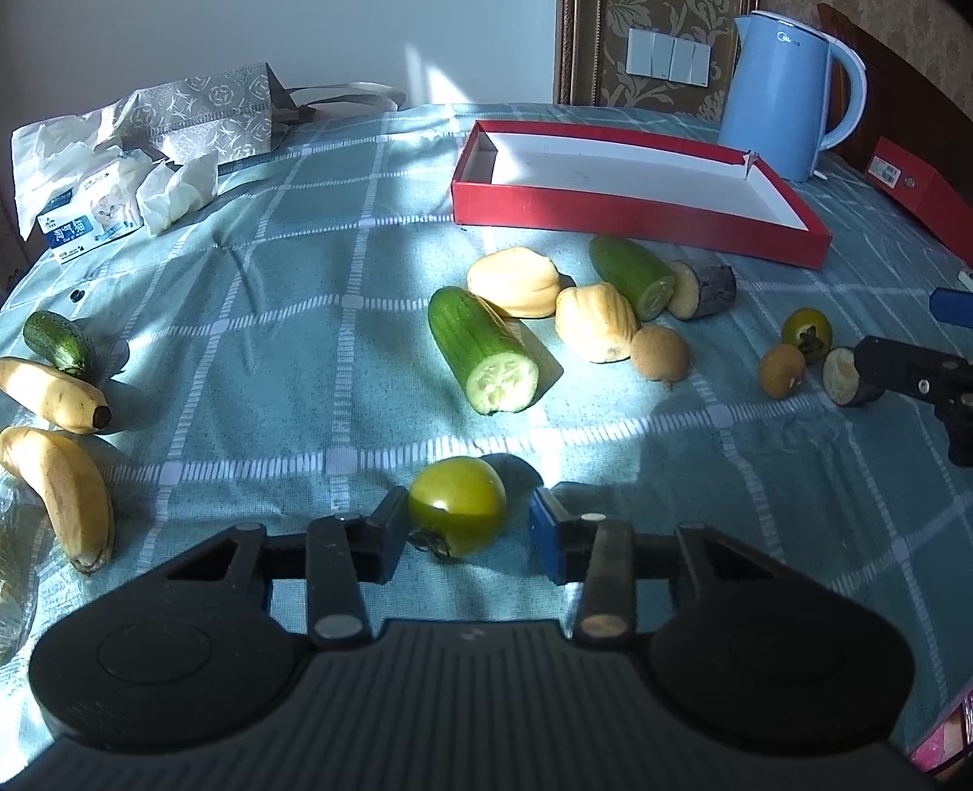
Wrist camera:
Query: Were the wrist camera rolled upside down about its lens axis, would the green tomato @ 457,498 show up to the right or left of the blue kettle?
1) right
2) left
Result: 1
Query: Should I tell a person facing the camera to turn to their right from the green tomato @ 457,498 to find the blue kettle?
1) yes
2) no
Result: 2
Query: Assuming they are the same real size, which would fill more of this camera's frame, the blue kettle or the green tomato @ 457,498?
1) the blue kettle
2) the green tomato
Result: 2
